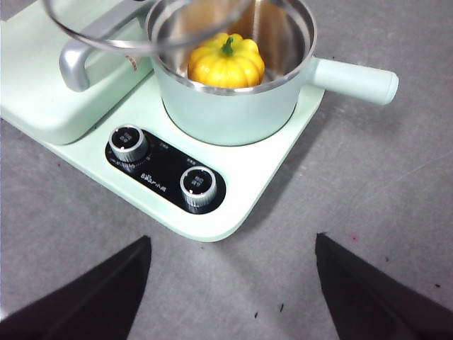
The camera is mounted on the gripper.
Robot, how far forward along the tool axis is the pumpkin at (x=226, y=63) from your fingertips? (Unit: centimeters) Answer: ~23.2 centimeters
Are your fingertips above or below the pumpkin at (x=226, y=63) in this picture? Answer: below
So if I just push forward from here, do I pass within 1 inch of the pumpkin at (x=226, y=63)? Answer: no
